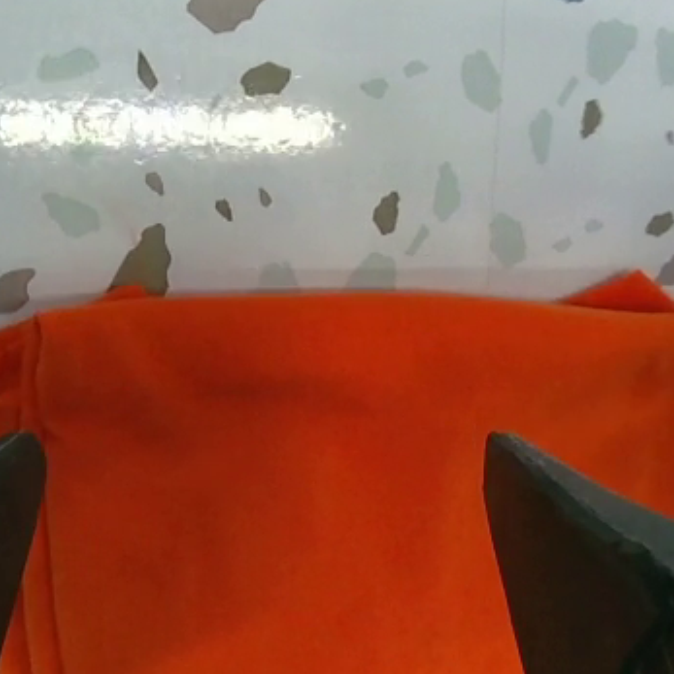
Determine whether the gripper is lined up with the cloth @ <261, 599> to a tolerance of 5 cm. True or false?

false

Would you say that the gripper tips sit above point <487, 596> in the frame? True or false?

true

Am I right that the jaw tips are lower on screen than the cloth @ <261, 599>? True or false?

false

